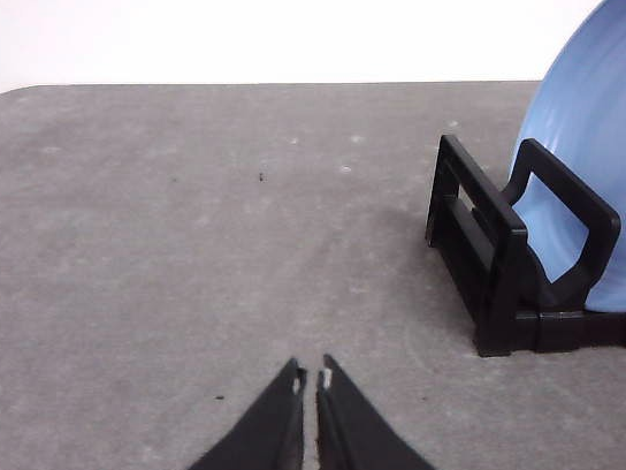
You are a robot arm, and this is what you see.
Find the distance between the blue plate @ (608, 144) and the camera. 33 centimeters
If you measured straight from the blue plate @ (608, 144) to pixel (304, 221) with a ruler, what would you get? 21 centimeters
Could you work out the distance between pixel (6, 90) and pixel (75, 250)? 46 centimeters
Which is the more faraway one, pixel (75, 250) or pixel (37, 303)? Pixel (75, 250)
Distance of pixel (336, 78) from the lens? 71 centimeters
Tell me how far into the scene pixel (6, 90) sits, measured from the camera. 70 centimeters
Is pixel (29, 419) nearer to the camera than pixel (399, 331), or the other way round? Pixel (29, 419)
